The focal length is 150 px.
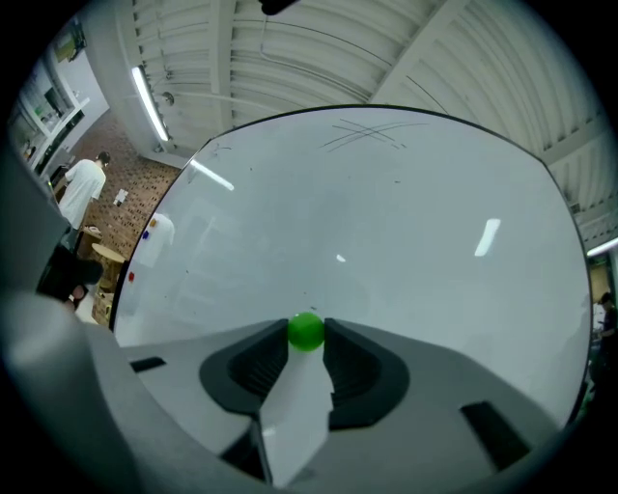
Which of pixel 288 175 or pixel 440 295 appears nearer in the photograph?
pixel 440 295

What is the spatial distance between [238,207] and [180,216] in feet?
0.61

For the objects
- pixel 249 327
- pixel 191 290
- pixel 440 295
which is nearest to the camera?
pixel 440 295

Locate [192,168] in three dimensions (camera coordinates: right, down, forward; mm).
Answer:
(-384, -256, 374)

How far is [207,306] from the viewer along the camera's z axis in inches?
6.06

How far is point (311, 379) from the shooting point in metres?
0.10

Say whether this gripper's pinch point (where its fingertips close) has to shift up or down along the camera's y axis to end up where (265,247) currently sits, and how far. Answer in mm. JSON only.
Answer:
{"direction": "up", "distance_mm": 51}

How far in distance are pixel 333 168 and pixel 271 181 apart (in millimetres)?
95

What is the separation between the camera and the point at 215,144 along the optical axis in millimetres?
407

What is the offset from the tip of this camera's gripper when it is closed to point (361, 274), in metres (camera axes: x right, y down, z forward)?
(0.055, -0.026, 0.022)

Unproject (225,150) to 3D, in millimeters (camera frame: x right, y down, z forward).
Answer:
(-236, -268, 338)

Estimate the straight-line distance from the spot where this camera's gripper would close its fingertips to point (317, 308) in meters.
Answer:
0.03

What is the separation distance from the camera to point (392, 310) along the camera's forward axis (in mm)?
110

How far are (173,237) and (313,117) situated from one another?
0.42 meters

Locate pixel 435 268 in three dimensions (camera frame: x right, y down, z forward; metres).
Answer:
(0.119, 0.022, 0.113)

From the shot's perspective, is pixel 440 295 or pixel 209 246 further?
pixel 209 246

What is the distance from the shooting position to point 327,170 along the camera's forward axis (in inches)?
7.61

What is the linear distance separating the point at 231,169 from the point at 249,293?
0.27 m

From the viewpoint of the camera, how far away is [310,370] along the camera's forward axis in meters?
0.10

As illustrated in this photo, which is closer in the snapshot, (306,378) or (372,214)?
(306,378)

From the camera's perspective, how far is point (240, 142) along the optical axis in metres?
0.33

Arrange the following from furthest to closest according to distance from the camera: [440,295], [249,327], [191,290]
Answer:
[191,290]
[249,327]
[440,295]

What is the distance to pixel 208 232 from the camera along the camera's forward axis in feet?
0.68

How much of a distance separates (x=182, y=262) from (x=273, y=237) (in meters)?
0.18

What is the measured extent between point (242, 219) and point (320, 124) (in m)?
0.26

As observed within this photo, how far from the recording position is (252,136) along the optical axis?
32.6cm

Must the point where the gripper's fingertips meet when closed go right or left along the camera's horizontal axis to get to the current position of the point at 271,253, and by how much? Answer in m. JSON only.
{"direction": "left", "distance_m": 0.035}
